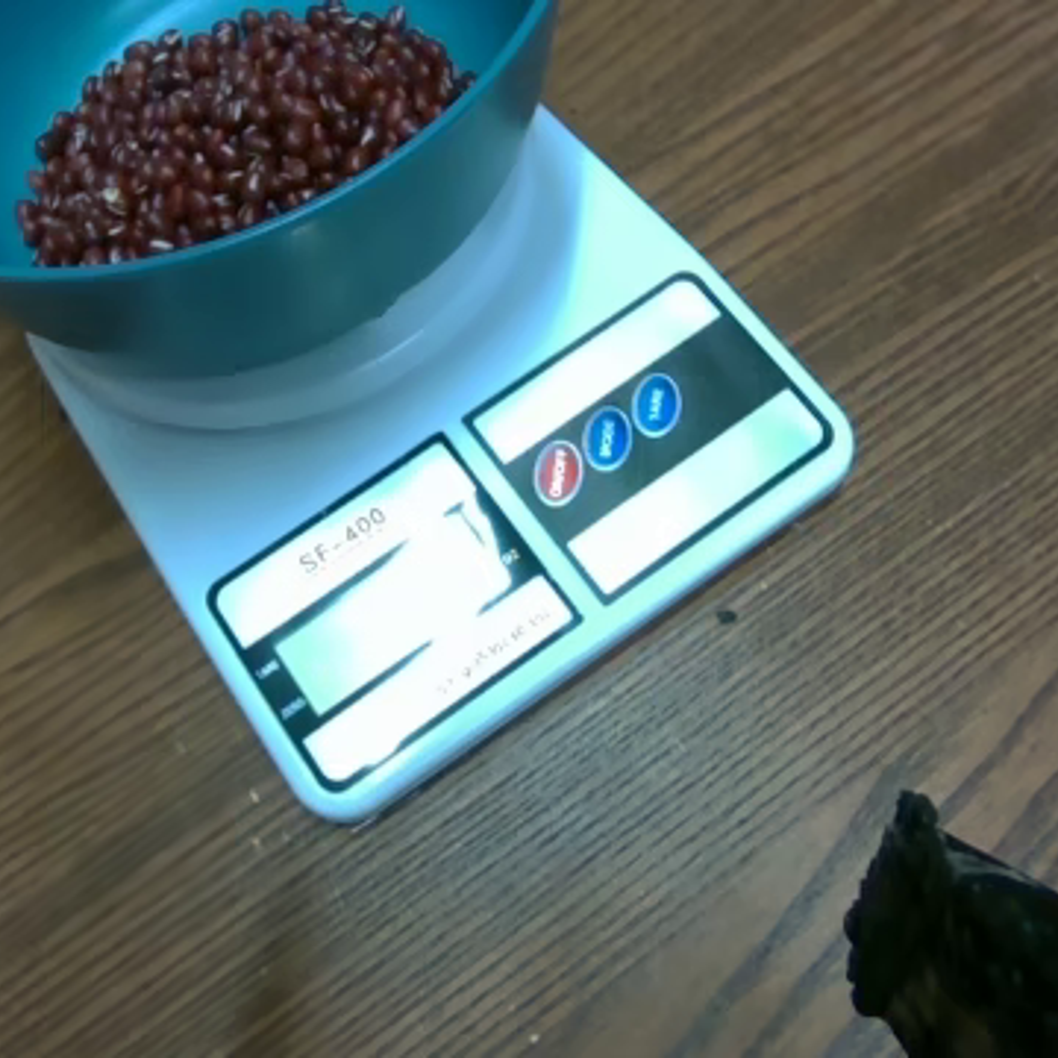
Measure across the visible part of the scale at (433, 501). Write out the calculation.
True size ≈ 15.2 cm
Edge pixels: (175, 594), (710, 264)
Size in pixels = √((710 - 175)² + (594 - 264)²) = 629 px
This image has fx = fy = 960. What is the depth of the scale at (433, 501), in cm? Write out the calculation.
Distance = focal length × true size / size in pixels = 960 × 15.2 / 629 = 23.2 cm
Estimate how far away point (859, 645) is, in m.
0.22
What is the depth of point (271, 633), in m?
0.22
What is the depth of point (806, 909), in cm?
19.8
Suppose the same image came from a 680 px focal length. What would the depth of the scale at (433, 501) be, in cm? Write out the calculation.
Distance = focal length × true size / size in pixels = 680 × 15.2 / 629 = 16.4 cm
